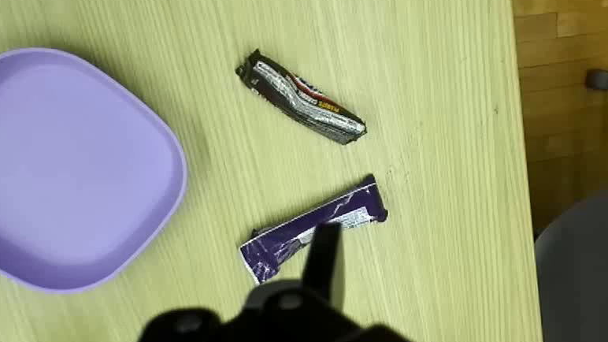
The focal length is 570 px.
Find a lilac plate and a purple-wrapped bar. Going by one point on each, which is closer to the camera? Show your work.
Lilac plate: pixel (47, 158), depth ≈ 49.3 cm
Purple-wrapped bar: pixel (351, 210), depth ≈ 55.4 cm
Compare the depths: 49.3 < 55.4
Closer to the camera: lilac plate
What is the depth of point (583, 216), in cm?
89.7
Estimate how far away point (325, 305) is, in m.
0.112
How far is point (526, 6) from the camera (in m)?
1.377
